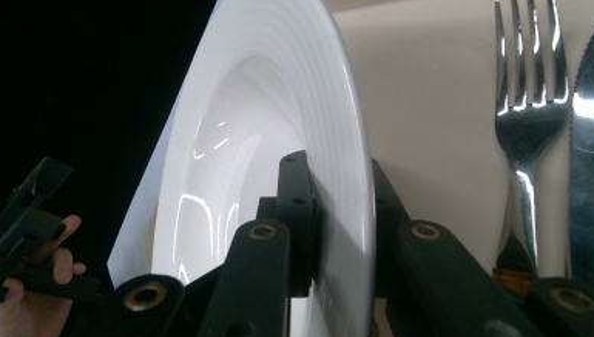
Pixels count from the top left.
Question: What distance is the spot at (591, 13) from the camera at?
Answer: The spot at (591, 13) sits about 0.122 m away.

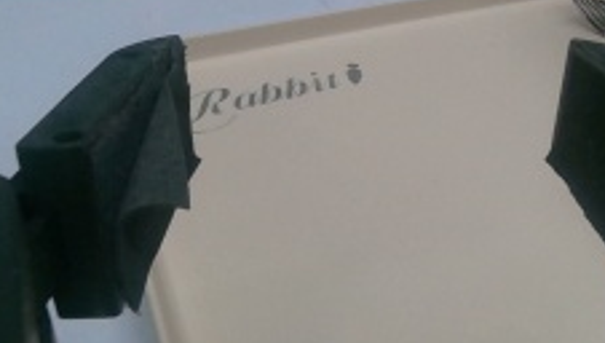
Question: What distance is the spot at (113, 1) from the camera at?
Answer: The spot at (113, 1) sits about 0.371 m away.

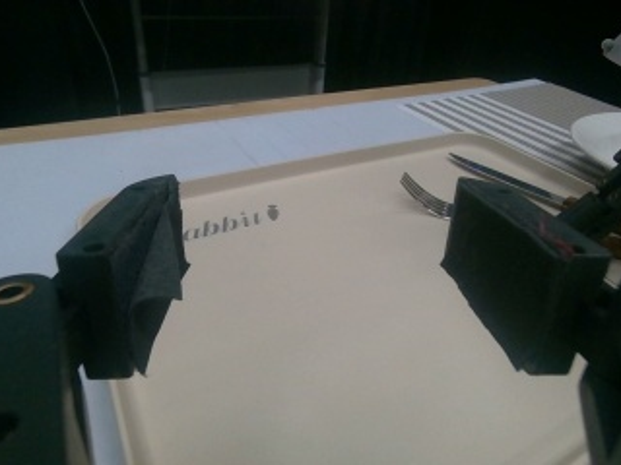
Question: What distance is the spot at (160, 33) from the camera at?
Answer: The spot at (160, 33) sits about 1.489 m away.

